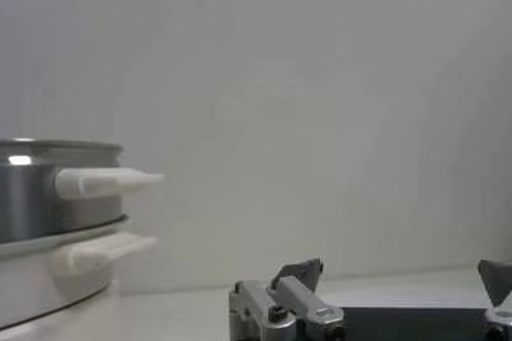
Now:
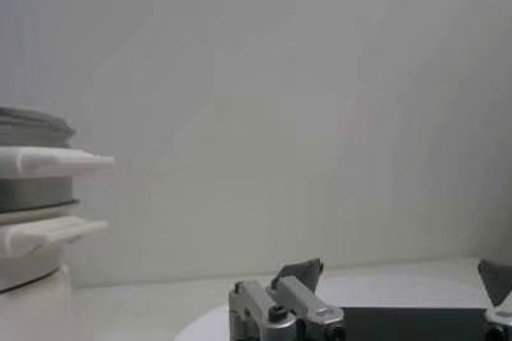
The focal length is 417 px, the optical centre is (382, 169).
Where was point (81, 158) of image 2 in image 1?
[136, 177]
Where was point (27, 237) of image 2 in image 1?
[89, 256]
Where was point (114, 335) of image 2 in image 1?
out of view
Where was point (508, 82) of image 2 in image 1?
out of view
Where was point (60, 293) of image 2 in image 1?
[115, 305]
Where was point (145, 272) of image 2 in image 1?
[181, 281]
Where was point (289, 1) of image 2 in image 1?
[319, 13]
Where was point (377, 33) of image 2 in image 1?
[407, 43]
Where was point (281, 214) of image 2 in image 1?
[312, 223]
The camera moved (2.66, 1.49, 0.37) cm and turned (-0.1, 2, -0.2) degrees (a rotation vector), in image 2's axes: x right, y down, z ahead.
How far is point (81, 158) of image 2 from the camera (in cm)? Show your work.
Same point in image 1: (136, 177)
Lens distortion: small
With the camera's turn undone = (136, 177) rotated by (0.1, -2, 0.2) degrees = (116, 176)
Disparity in x = 116 − 81 = 35 px
Pixels from centre = 116 − 382 = -266 px
Depth = (focal length × move right − pixels from centre × move ahead) / disparity = (417 × 2.66 − (-266) × 0.37) / 35 = (1109.22 − (-98.42)) / 35 = 1207.64 / 35 = 34.5 cm
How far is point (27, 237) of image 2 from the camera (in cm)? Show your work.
Same point in image 1: (89, 256)
Lens distortion: small
With the camera's turn undone = (89, 256) rotated by (0.1, -2, 0.2) degrees = (67, 256)
Disparity in x = 67 − 27 = 40 px
Pixels from centre = 67 − 382 = -315 px
Depth = (focal length × move right − pixels from centre × move ahead) / disparity = (417 × 2.66 − (-315) × 0.37) / 40 = (1109.22 − (-116.55)) / 40 = 1225.77 / 40 = 30.6 cm
